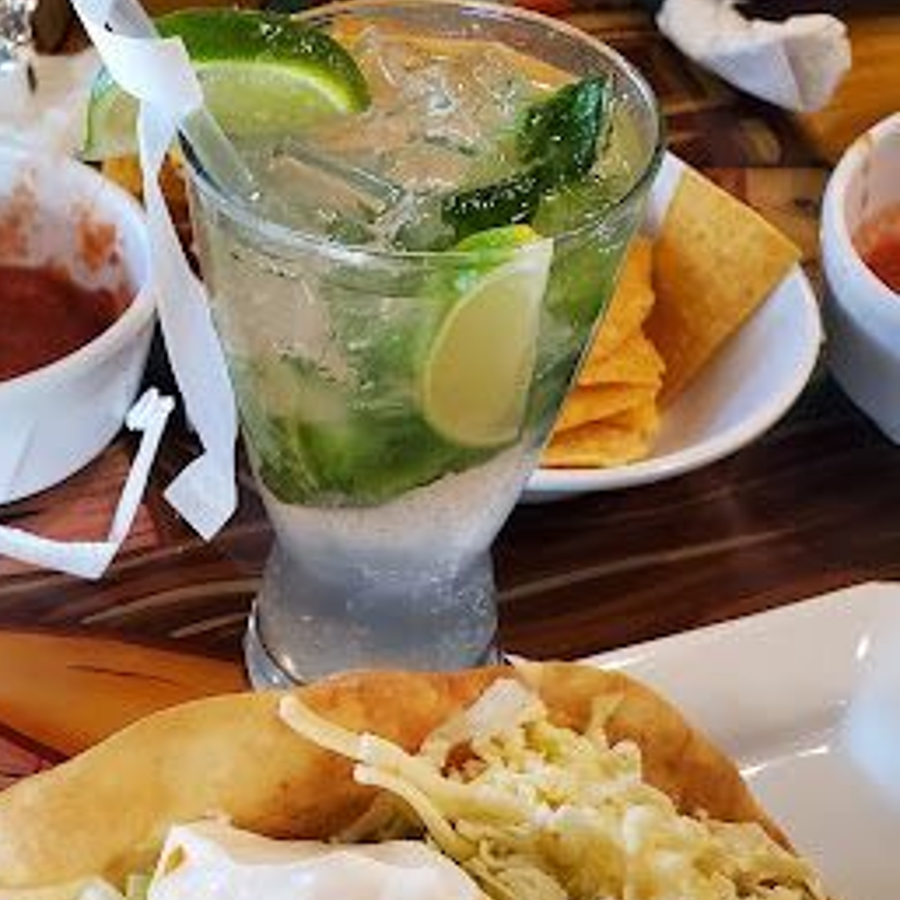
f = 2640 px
1. In the real world, how wide is the tall drinking glass at 411,323, in cm?
Looks like 7.3 cm.
2. What's the depth of the lime slice at 243,78 in this frame, in cm?
The lime slice at 243,78 sits about 50.6 cm away.
3. Length of the lime slice at 243,78, in cm?
I make the lime slice at 243,78 about 5.1 cm.
